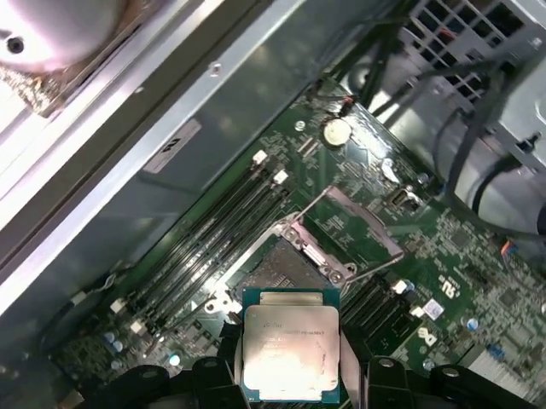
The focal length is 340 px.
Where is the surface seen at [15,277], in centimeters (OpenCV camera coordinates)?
(-8.3, 2.2, 10.8)

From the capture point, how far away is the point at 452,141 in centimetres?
27.0

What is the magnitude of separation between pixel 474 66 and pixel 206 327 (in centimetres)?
26.9

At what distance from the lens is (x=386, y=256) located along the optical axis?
0.256m

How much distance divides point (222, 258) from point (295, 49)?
0.155m

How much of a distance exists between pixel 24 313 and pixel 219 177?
148mm

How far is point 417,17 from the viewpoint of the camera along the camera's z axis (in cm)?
23.6

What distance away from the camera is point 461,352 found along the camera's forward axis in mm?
254

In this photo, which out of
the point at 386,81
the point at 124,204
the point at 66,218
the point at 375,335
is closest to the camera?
the point at 66,218

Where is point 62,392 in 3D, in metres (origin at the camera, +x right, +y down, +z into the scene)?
(-0.148, 0.129, 0.236)

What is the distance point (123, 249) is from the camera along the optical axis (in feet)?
0.706

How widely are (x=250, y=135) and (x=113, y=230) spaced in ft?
0.383

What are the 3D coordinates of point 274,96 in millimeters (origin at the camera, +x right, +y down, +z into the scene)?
(2, -69, 208)

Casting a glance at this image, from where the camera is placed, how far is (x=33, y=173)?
0.922 ft

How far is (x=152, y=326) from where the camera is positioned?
0.246 meters

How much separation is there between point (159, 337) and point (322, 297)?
15.6cm

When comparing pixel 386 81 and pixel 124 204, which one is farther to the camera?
pixel 386 81

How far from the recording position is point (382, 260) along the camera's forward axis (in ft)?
0.839

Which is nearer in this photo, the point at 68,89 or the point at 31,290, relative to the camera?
the point at 31,290

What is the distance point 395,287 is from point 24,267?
21.4 centimetres

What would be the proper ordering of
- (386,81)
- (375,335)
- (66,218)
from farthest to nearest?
(386,81) > (375,335) > (66,218)

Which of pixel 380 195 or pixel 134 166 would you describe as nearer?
pixel 134 166

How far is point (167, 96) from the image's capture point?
0.108 meters
